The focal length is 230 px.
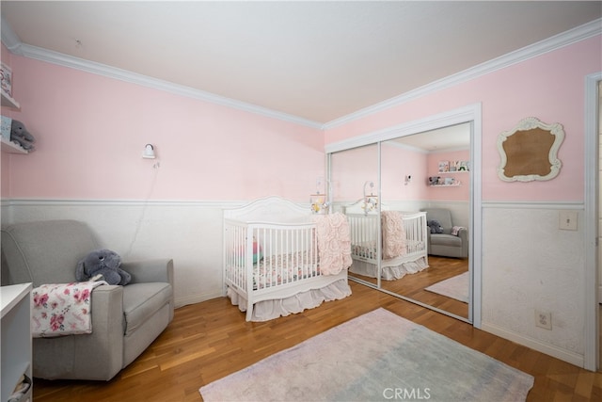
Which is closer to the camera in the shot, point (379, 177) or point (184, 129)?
point (184, 129)

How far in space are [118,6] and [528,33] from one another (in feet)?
9.24

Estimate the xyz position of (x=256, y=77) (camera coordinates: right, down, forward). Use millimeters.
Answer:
(-450, -1240, 2266)

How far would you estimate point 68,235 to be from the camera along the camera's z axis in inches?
69.9

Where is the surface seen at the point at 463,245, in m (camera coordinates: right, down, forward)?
(1.64, 0.45, 2.27)

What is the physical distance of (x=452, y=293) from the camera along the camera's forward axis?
8.09ft

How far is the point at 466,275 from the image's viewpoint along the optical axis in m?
2.24

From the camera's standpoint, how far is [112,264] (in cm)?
175

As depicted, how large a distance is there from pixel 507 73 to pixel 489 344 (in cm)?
224

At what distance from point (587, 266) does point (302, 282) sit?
7.18 ft

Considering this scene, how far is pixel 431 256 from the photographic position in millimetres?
2699

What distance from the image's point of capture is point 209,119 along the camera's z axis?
2.65 metres

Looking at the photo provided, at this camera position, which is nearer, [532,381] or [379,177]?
[532,381]

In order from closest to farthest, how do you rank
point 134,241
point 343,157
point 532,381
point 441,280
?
1. point 532,381
2. point 134,241
3. point 441,280
4. point 343,157

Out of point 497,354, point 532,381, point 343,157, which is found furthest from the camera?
point 343,157

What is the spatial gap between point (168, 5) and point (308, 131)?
2.35 metres

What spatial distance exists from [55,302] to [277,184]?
7.63 feet

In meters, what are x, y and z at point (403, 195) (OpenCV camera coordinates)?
(1.29, -0.07, 2.82)

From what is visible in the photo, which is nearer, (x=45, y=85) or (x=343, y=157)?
(x=45, y=85)

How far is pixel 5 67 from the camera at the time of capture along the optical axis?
153 cm

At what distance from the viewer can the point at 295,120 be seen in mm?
3383

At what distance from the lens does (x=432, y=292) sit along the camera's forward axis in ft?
8.58

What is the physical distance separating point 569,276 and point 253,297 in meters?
2.46
